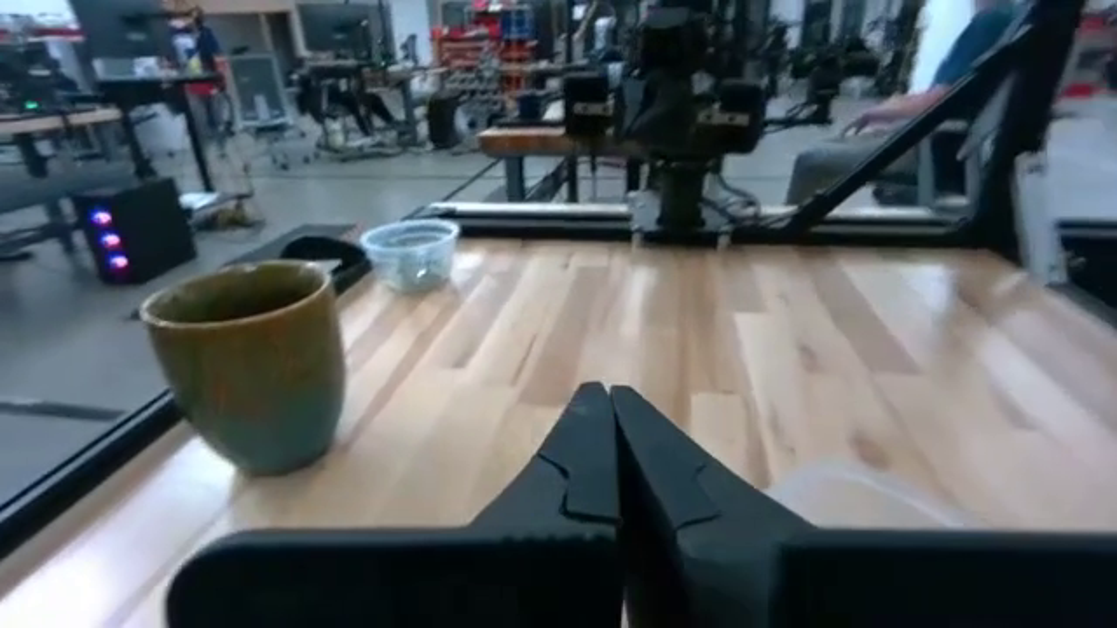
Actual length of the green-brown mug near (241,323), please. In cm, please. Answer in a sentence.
The longest side of the green-brown mug near (241,323) is approximately 13.4 cm.
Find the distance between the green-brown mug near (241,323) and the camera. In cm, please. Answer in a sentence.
From the lens, the green-brown mug near (241,323) is about 28.5 cm away.
